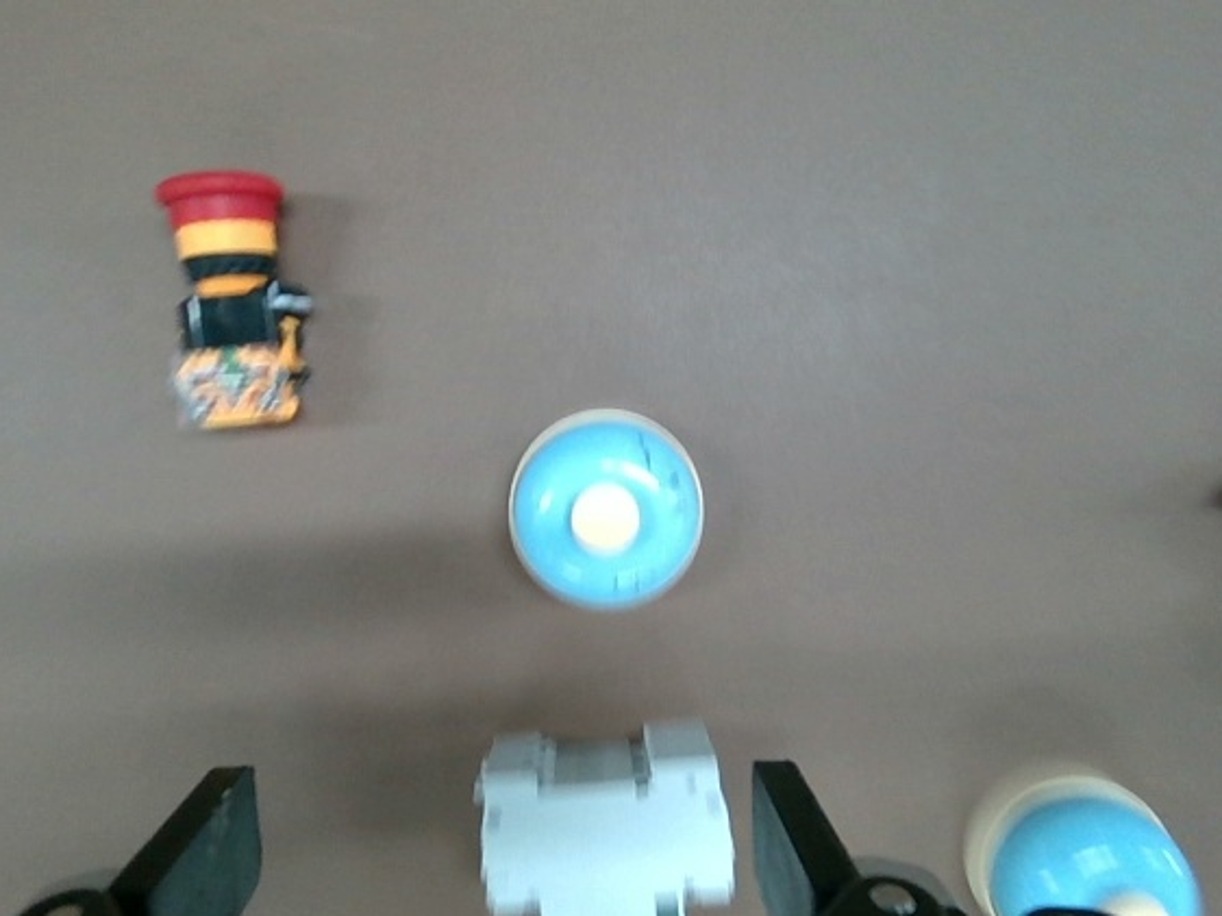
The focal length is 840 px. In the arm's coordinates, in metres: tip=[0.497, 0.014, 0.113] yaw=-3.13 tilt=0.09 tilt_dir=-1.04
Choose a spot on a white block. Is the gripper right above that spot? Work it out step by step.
White block: at (605, 840)
Going straight down, the gripper lands at: (541, 633)
Offset right in the image: about 0.020 m
Offset up in the image: about -0.056 m
Image right, in the arm's axes = (cos(yaw), sin(yaw)) = (cos(-3.13), sin(-3.13)) = (-1.000, -0.012)
Image up, in the arm's axes = (-sin(yaw), cos(yaw)) = (0.012, -1.000)
Move = offset right * image right + offset up * image up = 0.020 * (-1.000, -0.012) + (-0.056) * (0.012, -1.000) = (-0.021, 0.056) m
Target = tip + move = (0.497, 0.014) + (-0.021, 0.056) = (0.476, 0.070) m
Length of the move = sqrt((-0.021)^2 + 0.056^2) = 0.060 m
Lined up (within 0.02 m)? 0.060 >= 0.02, so no
